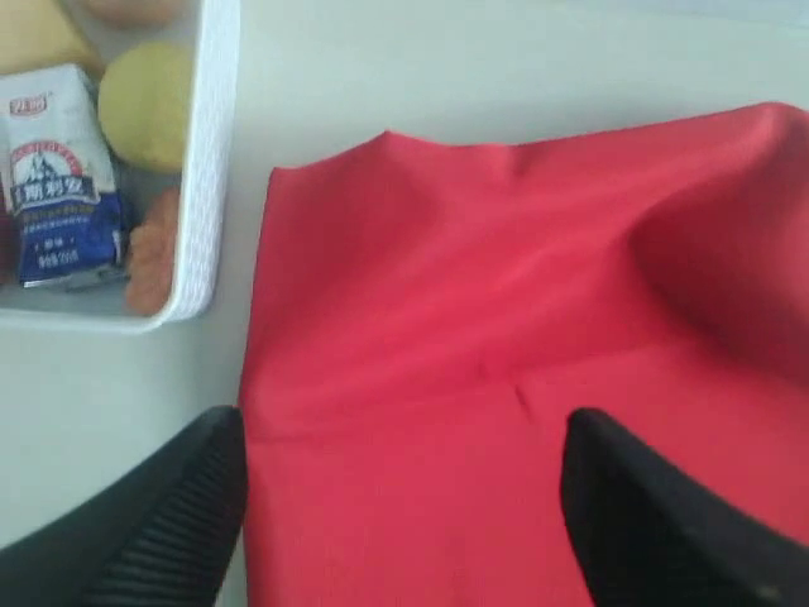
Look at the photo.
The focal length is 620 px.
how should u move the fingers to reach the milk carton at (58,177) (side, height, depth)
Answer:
left 15 cm, then up 2 cm, then forward 18 cm
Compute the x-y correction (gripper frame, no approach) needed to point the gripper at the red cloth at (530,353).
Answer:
right 7 cm, then down 7 cm
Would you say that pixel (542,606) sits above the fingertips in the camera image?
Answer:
no
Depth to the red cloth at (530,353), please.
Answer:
32 cm
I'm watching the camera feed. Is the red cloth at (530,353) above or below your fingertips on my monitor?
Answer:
above
